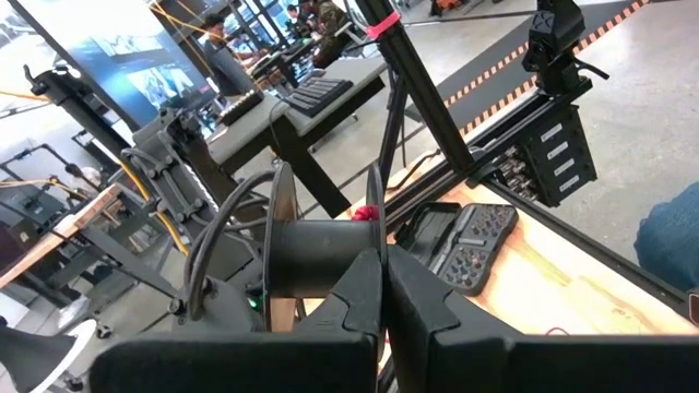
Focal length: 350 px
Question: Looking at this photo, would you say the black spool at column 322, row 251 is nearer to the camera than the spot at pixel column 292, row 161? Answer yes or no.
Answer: yes

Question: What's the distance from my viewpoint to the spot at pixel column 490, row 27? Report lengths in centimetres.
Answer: 346.2 centimetres

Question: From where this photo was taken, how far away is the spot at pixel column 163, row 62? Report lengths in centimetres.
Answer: 115.9 centimetres

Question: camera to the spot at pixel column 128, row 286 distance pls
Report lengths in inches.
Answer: 123.4 inches

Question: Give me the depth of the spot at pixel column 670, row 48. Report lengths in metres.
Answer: 1.740 metres

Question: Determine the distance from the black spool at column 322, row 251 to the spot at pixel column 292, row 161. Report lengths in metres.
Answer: 0.959 metres

